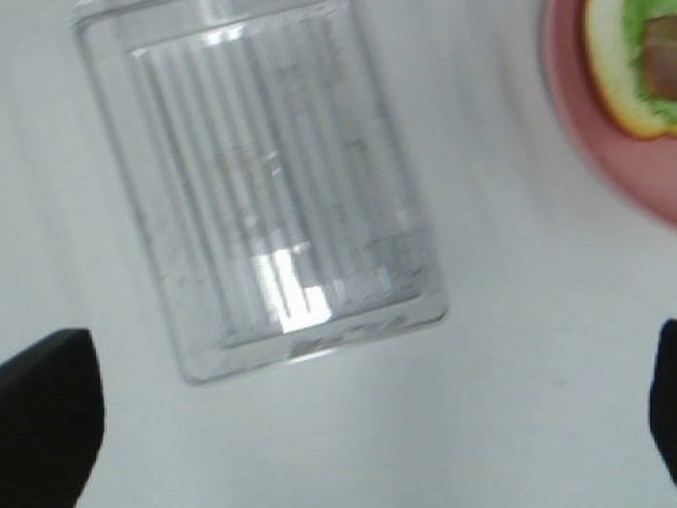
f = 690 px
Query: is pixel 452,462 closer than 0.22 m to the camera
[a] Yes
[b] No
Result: [b] No
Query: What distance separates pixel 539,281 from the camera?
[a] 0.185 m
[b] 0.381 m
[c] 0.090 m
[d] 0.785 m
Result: [b] 0.381 m
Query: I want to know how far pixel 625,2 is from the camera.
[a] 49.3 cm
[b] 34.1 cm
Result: [b] 34.1 cm
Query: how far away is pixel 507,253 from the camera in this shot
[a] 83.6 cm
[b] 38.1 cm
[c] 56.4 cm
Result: [b] 38.1 cm
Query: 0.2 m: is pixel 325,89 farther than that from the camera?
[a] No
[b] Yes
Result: [b] Yes
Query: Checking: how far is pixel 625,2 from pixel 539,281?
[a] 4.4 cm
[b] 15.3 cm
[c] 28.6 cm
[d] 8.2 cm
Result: [b] 15.3 cm
